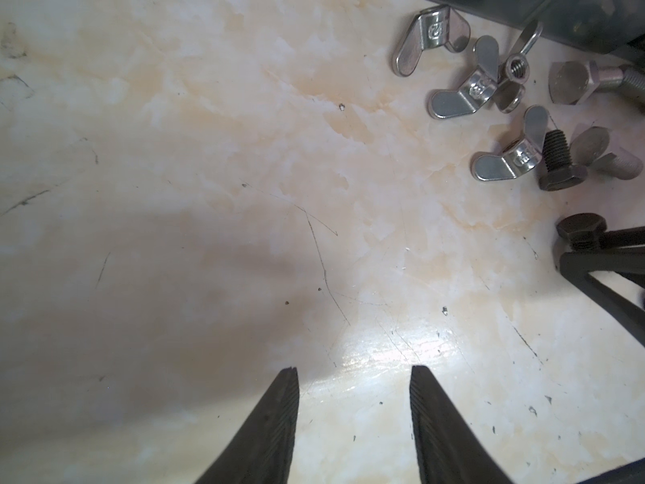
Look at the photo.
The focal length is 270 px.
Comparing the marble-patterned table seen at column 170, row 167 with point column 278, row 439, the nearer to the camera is point column 278, row 439.
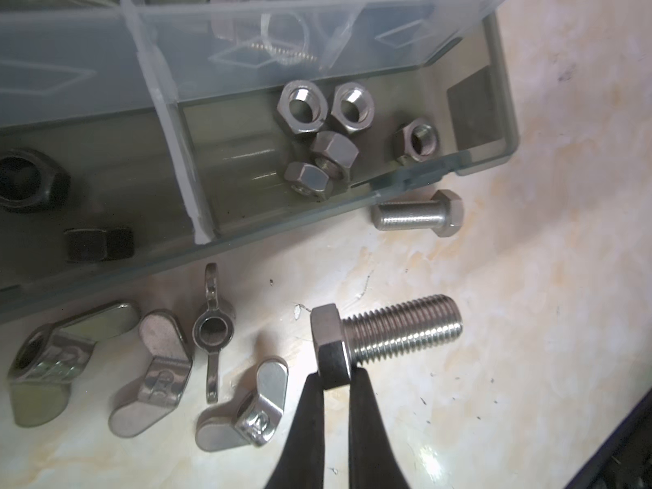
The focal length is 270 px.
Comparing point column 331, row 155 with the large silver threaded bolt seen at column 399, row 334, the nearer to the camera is the large silver threaded bolt seen at column 399, row 334.
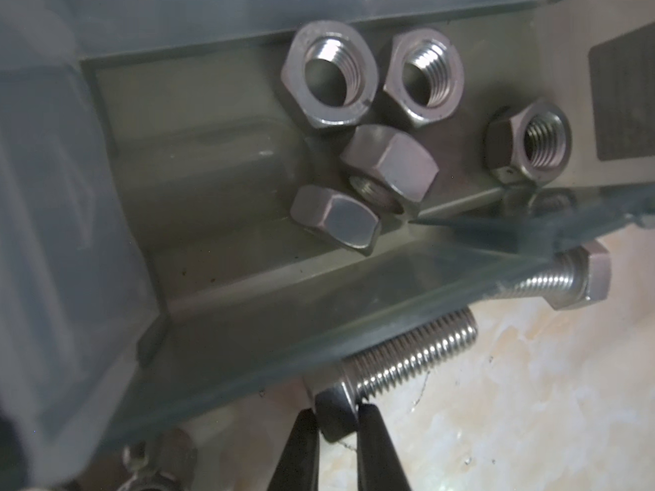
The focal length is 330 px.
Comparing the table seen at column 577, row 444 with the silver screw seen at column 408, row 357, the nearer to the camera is the silver screw.
